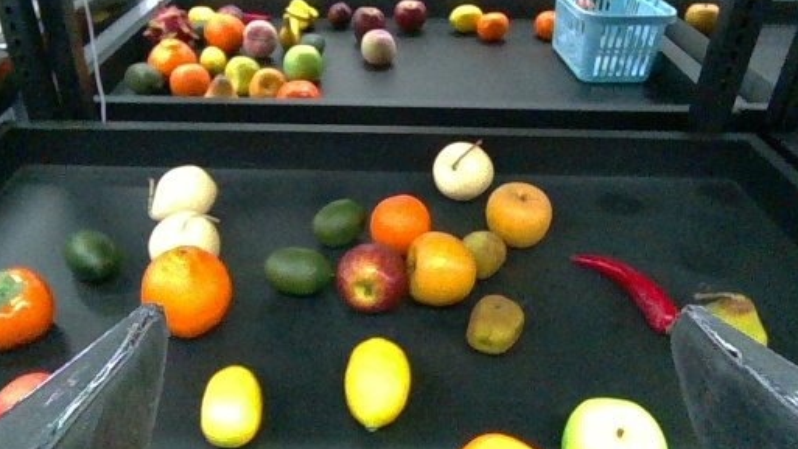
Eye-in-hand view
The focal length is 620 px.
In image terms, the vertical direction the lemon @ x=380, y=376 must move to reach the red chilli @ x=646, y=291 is up.
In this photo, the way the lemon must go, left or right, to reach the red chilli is right.
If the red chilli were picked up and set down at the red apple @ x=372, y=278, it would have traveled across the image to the left.
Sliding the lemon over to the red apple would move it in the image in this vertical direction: up.
